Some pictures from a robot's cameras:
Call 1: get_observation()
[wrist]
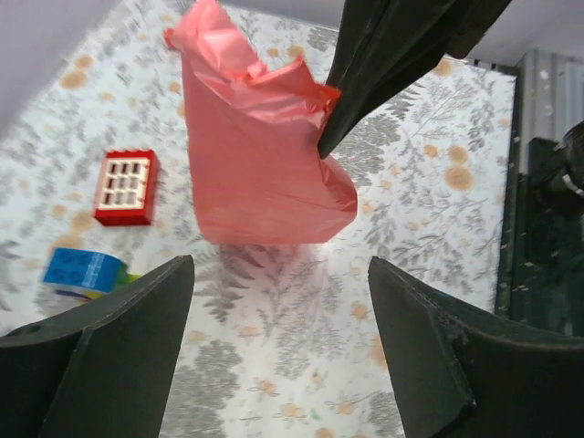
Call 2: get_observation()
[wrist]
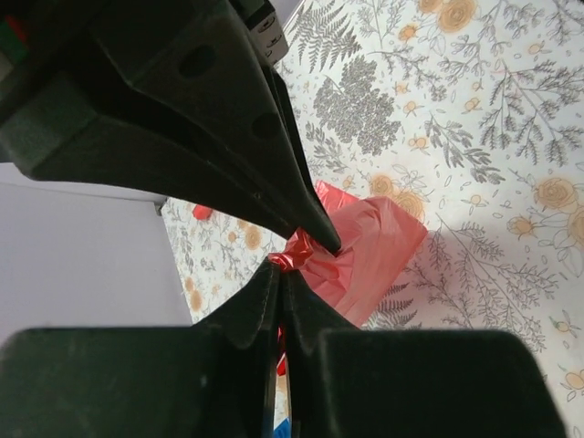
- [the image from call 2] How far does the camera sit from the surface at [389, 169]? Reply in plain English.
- The depth at the surface at [389, 169] is 42.8 cm.
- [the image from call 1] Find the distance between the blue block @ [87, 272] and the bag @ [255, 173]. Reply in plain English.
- The blue block @ [87, 272] and the bag @ [255, 173] sit about 21.0 cm from each other.
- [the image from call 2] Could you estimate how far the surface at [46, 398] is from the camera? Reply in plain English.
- The z-distance from the camera to the surface at [46, 398] is 3.0 cm.
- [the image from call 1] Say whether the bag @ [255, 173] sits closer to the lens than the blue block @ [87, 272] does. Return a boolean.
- true
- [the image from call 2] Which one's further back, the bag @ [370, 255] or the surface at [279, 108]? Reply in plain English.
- Of the bag @ [370, 255] and the surface at [279, 108], the camera is farther from the bag @ [370, 255].
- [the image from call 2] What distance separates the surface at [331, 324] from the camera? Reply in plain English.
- The distance between the lens and the surface at [331, 324] is 8.0 cm.
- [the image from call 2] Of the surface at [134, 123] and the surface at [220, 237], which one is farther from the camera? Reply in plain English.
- Between the surface at [220, 237] and the surface at [134, 123], the greater distance from the camera belongs to the surface at [220, 237].
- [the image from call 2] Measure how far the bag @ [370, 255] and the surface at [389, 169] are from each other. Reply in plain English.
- The vector from the bag @ [370, 255] to the surface at [389, 169] has a length of 27.1 cm.
